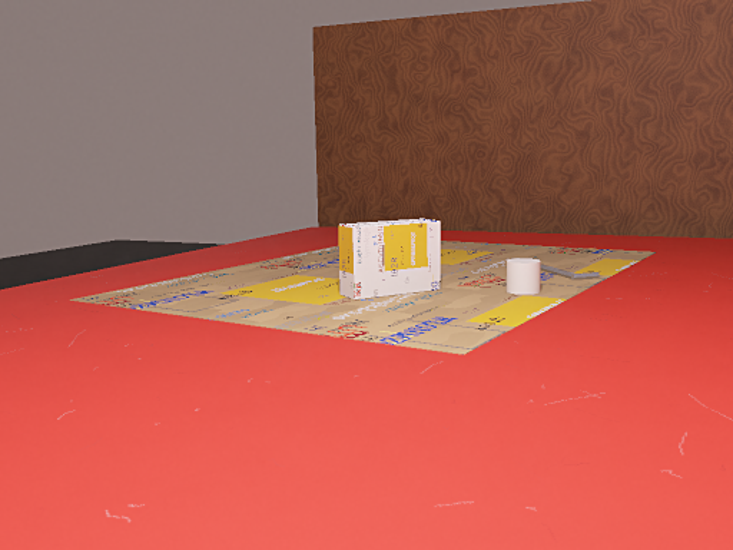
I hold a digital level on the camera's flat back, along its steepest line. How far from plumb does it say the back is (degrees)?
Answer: 9
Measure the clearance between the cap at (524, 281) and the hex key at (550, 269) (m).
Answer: 0.059
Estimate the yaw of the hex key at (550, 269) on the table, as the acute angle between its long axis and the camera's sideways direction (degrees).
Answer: 74
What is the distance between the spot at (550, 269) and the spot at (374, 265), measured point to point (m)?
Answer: 0.194
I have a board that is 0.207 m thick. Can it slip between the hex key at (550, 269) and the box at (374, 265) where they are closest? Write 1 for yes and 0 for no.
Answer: 0
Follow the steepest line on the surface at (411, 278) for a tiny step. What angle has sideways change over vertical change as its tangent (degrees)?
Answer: 0
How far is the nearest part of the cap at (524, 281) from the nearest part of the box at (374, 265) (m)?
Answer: 0.054
